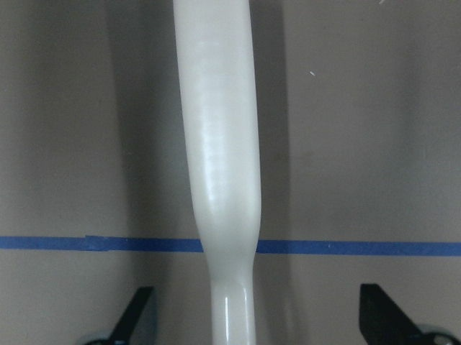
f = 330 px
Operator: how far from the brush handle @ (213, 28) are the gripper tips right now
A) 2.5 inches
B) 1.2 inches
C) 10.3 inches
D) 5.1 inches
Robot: D)
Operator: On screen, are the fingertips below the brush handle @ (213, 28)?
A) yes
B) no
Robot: A)
